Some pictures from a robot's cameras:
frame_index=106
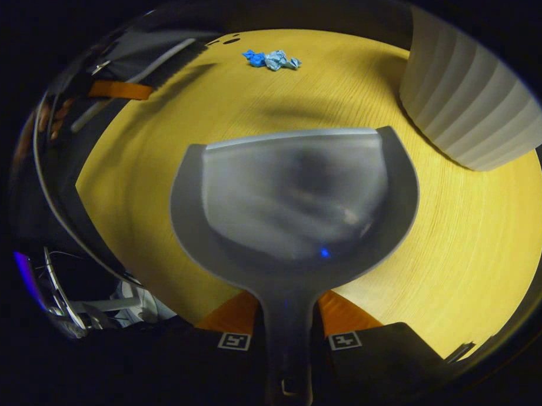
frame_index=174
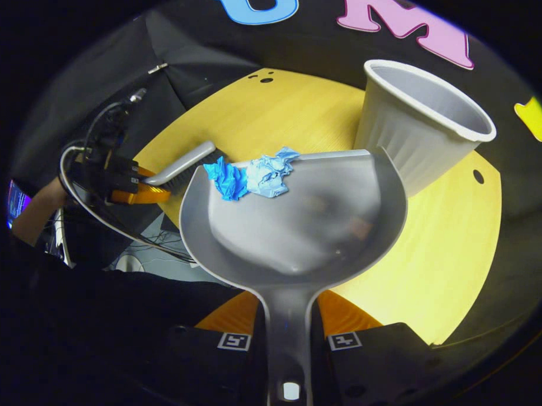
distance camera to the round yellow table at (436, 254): 8 inches
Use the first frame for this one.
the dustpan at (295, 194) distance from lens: 6 inches
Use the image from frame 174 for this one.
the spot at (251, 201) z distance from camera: 7 inches
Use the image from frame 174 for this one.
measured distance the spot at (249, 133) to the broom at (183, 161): 7 inches
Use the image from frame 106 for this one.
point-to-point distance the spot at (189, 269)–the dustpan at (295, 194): 5 inches
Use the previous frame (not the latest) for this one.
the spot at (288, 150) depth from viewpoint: 7 inches
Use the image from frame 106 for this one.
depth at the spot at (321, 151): 7 inches
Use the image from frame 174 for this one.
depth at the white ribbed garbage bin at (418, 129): 5 inches
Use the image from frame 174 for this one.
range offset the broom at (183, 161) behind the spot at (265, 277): 4 inches
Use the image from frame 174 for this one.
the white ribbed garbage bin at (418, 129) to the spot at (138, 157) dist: 25 inches
